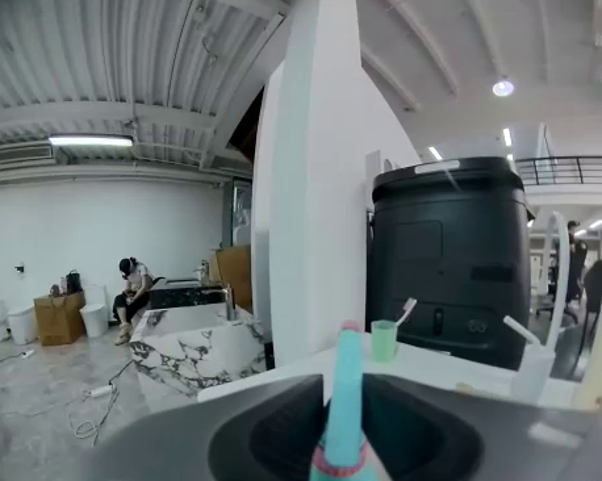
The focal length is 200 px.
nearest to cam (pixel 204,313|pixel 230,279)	Pixel 204,313
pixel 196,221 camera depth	12.1 feet
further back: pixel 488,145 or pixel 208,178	Pixel 488,145
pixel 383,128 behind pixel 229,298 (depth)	5.4 feet
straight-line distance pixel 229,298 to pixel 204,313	0.8 feet
